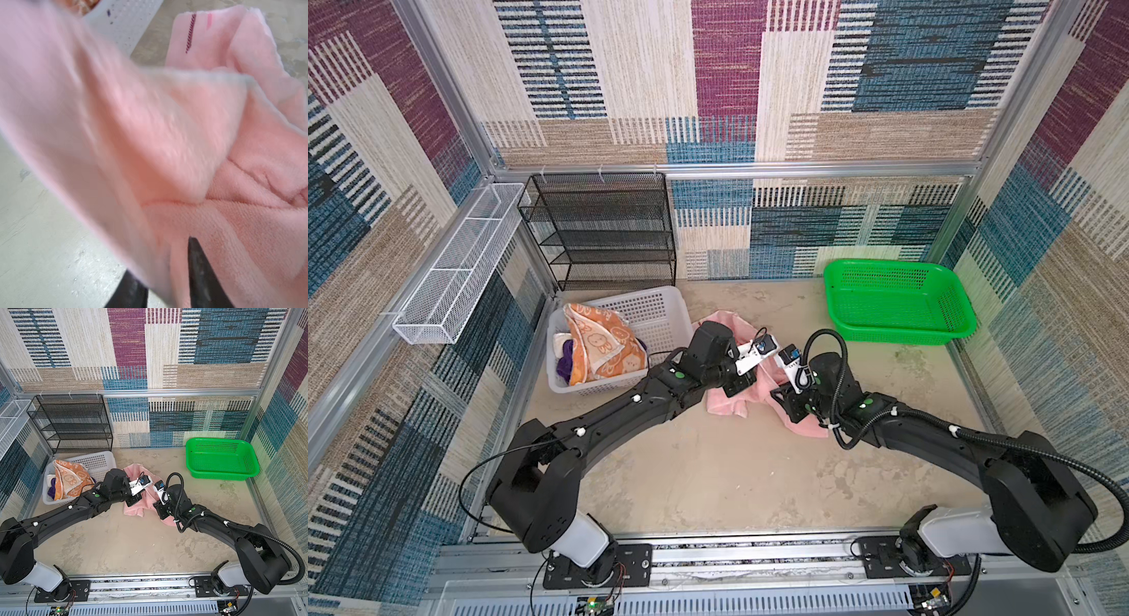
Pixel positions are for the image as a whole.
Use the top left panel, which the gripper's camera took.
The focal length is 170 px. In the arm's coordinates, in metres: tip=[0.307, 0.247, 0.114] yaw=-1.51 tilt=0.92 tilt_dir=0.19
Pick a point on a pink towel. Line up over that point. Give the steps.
Pink towel: at (258, 159)
Where the gripper would land: (182, 245)
Error right in the image ~ 0.077 m
Error up in the image ~ 0.067 m
Image right, in the arm's axes = (cos(yaw), sin(yaw)) = (cos(-1.51), sin(-1.51)) = (0.061, -0.998)
Image up, in the arm's axes = (-sin(yaw), cos(yaw)) = (0.998, 0.061)
Move = error right * image right + error up * image up = 0.077 * (0.061, -0.998) + 0.067 * (0.998, 0.061) = (0.072, -0.073) m
New position = tip + move = (0.307, 0.247) + (0.072, -0.073) = (0.379, 0.174) m
Length of the move = sqrt(0.072**2 + (-0.073)**2) = 0.103 m
Lined up already (within 0.02 m)? 0.103 >= 0.02, so no
